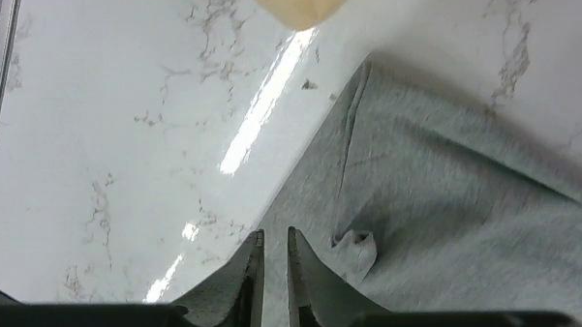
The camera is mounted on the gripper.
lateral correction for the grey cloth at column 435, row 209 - 9.2 centimetres to the right
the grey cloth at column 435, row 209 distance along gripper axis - 5.1 centimetres
